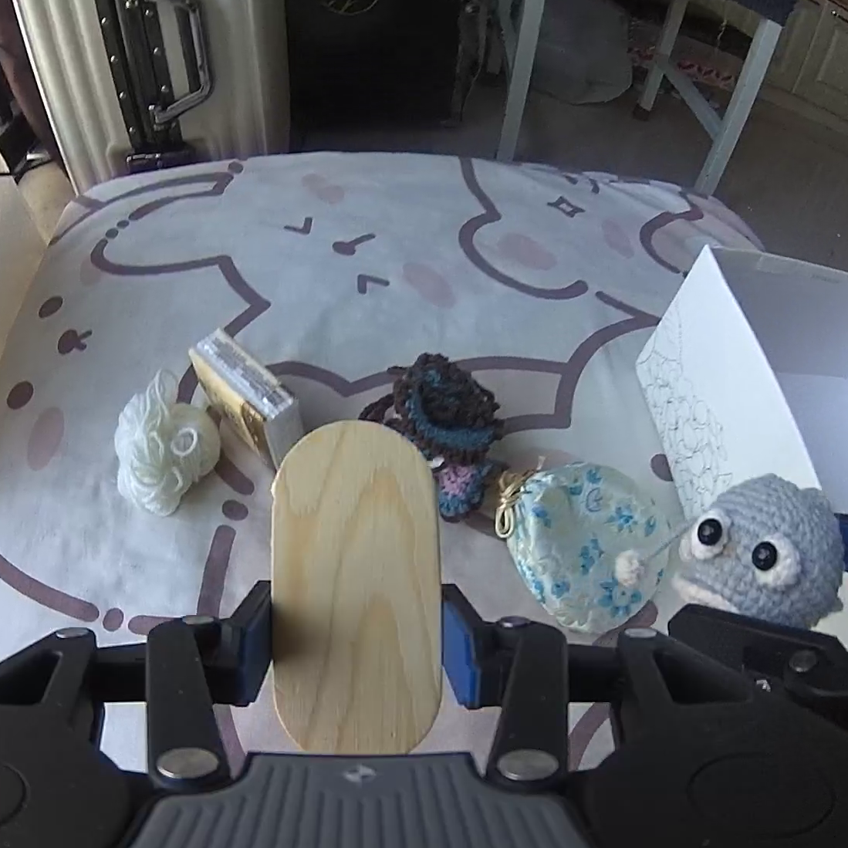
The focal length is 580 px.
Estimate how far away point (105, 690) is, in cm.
8.7
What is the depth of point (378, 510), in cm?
14.2
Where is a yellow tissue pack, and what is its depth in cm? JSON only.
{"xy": [248, 405], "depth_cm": 29.2}
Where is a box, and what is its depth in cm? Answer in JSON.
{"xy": [822, 393], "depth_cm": 37.4}
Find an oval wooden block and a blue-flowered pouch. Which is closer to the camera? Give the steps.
Oval wooden block: pixel (357, 579), depth ≈ 13.8 cm
Blue-flowered pouch: pixel (583, 544), depth ≈ 27.9 cm
Depths: 13.8 < 27.9
Closer to the camera: oval wooden block
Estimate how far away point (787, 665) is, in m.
0.095
